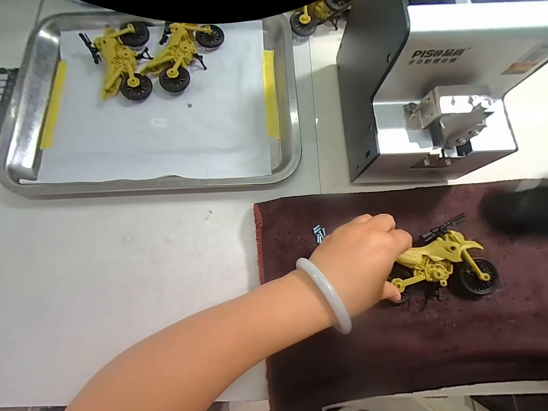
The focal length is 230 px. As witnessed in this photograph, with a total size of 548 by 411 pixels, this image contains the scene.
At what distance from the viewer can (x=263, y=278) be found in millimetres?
241

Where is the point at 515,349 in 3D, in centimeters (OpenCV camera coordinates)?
(22.7, 13.6, 21.8)

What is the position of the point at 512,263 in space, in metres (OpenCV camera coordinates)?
(0.258, 0.063, 0.250)

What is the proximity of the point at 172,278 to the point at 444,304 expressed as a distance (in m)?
0.289

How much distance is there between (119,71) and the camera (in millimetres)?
298

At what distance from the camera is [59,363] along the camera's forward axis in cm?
46.6

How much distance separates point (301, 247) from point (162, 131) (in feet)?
0.733

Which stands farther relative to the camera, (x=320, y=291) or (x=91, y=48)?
(x=91, y=48)

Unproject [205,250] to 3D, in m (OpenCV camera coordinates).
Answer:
(-0.077, 0.051, 0.261)

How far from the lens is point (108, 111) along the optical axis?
11.83 inches

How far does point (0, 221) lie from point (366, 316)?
447 mm

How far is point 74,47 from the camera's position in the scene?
322 mm

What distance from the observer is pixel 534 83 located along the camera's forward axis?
37.6 cm

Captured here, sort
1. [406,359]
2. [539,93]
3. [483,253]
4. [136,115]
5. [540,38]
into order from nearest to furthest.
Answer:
[540,38] < [406,359] < [483,253] < [136,115] < [539,93]

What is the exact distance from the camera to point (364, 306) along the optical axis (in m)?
0.181

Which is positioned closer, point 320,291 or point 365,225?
point 320,291

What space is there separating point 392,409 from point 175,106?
47.5 cm

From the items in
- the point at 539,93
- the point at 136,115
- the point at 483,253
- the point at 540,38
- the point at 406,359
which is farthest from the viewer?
the point at 539,93

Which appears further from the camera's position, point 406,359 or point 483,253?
point 483,253

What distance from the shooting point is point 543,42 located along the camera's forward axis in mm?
163

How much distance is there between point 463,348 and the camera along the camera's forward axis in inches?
8.91

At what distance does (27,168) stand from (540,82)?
2.440ft

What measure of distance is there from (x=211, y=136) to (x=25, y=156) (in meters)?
0.225
